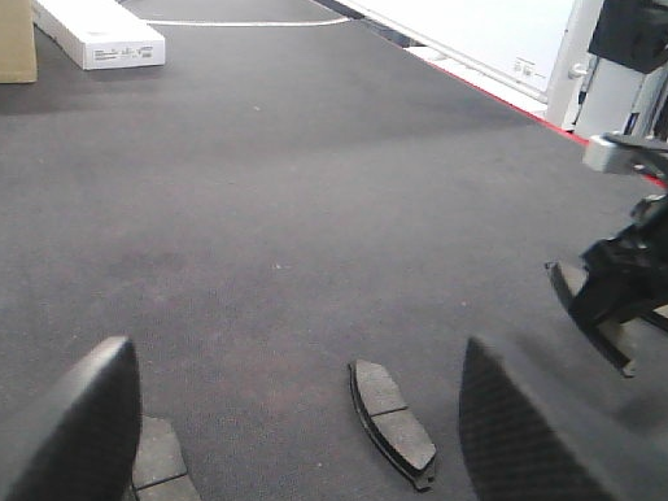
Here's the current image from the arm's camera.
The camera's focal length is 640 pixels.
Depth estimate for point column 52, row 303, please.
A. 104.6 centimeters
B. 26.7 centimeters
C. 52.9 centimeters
C. 52.9 centimeters
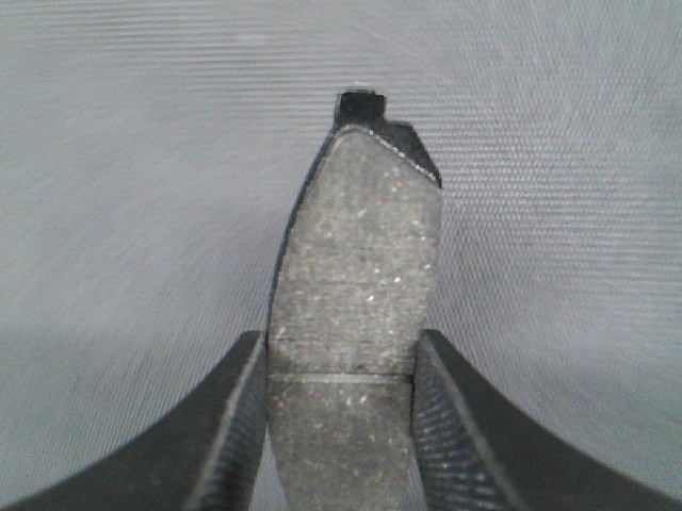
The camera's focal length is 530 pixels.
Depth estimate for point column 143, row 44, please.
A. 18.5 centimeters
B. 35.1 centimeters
A. 18.5 centimeters
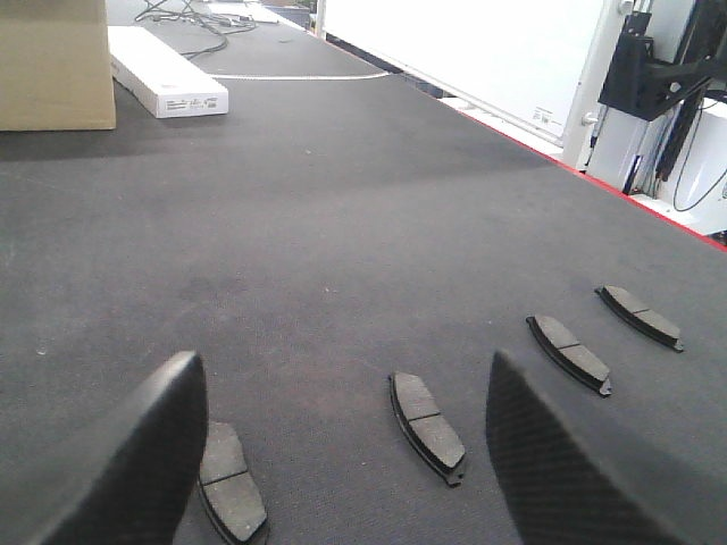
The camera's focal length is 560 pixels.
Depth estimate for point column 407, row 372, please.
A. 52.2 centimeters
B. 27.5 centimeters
A. 52.2 centimeters
